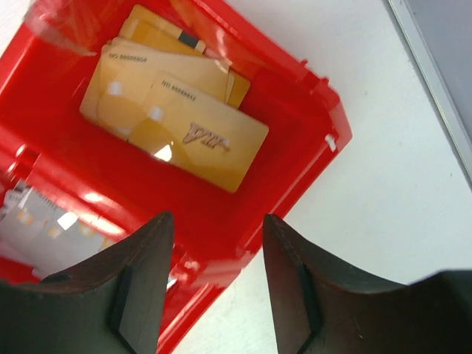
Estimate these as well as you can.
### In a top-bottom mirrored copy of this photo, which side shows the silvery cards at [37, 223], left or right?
left

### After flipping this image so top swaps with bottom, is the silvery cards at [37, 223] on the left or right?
left

